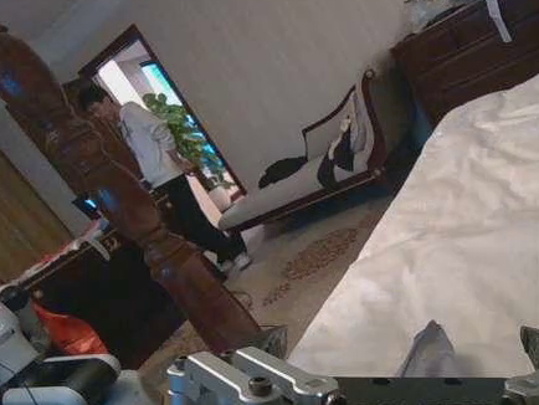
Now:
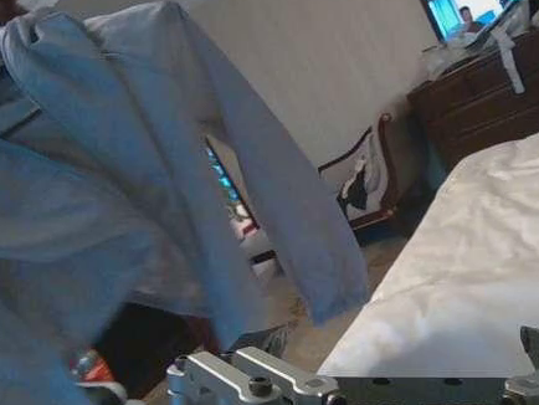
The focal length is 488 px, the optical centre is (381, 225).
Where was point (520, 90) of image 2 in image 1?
[508, 39]
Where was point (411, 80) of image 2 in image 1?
[394, 33]
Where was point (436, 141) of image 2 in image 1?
[422, 96]
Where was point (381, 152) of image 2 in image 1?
[366, 110]
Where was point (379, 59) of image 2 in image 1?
[360, 12]
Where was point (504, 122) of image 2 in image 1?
[491, 74]
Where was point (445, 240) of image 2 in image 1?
[432, 194]
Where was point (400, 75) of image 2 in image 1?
[383, 29]
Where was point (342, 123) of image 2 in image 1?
[325, 82]
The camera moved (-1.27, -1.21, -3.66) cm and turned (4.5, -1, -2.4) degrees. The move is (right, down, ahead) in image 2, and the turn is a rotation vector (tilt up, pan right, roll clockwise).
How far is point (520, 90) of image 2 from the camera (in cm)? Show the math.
In image 1: (508, 39)
Lens distortion: small
Without the rotation = (508, 39) rotated by (-4.5, 1, 2.4) degrees = (520, 86)
Disparity in y = 86 - 90 = -4 px, too small to triangulate
Estimated depth ≈ 294.1 cm
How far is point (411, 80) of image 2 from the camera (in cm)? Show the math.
In image 1: (394, 33)
Lens distortion: small
Without the rotation = (394, 33) rotated by (-4.5, 1, 2.4) degrees = (409, 77)
Disparity in y = 77 - 80 = -3 px, too small to triangulate
Estimated depth ≈ 368.2 cm
